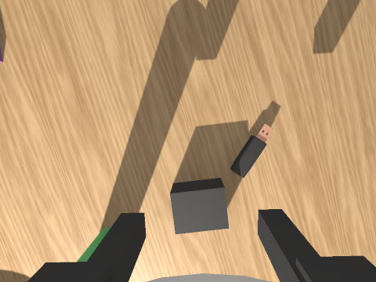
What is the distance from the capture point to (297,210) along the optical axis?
19.0cm

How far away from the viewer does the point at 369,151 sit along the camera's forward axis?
7.17 inches

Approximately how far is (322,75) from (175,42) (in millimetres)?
113

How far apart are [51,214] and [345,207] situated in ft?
0.78

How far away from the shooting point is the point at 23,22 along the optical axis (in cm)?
18.0

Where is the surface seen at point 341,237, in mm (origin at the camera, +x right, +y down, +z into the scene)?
(126, 79, 191)

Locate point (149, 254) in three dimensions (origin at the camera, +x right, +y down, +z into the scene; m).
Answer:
(-0.032, 0.094, 0.198)

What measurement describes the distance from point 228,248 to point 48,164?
161 millimetres

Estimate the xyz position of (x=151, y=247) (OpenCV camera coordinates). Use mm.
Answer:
(-30, 88, 197)

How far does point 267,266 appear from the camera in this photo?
0.20 meters

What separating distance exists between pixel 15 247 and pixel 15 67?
0.14 meters

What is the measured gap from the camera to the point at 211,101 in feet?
0.60

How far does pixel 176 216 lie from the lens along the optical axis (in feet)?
0.55

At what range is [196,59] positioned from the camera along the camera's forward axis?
178 mm

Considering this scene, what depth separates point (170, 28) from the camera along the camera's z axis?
17.6cm

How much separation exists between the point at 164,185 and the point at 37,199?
0.339ft

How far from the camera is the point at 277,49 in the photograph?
17.6cm

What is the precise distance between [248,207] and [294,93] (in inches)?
3.78
